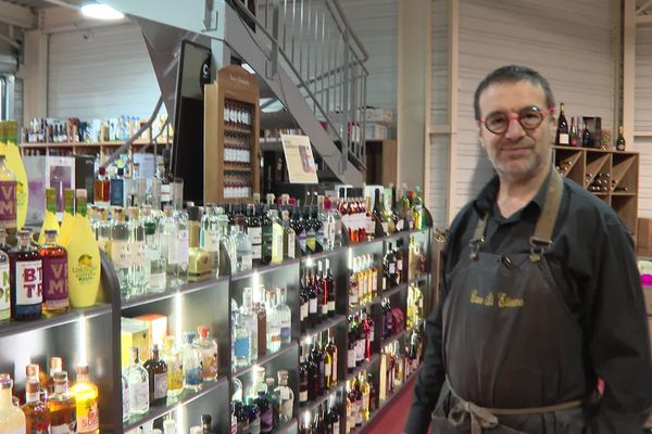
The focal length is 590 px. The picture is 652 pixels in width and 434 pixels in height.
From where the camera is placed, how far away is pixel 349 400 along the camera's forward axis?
13.8 ft

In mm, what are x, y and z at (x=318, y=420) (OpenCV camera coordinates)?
(-46, 1339, 3896)

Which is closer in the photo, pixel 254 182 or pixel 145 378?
pixel 145 378

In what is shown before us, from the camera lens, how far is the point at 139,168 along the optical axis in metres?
5.04

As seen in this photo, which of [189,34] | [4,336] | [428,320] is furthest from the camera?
[189,34]

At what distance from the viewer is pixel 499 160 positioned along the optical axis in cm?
182

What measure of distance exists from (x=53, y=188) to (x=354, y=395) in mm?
2920

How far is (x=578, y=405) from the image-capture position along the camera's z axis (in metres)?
1.70

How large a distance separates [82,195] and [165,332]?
93cm

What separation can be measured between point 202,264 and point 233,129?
5.59 ft

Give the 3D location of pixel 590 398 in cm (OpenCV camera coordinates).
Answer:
(78, 53, 174)

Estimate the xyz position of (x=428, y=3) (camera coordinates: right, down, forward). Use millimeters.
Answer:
(1277, -2656, 7375)

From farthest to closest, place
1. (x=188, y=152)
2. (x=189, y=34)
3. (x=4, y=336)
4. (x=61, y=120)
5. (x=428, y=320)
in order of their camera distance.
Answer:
1. (x=61, y=120)
2. (x=189, y=34)
3. (x=188, y=152)
4. (x=428, y=320)
5. (x=4, y=336)

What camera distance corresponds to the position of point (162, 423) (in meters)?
2.75

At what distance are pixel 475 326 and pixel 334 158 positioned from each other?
145 inches

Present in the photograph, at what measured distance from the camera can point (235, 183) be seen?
4109mm

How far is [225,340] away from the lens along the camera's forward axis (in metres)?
2.69

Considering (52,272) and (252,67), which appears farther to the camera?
(252,67)

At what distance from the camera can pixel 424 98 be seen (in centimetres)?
747

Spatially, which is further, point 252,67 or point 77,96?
point 77,96

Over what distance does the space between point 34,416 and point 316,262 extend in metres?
2.28

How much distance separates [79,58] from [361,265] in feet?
27.1

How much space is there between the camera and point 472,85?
24.6 feet
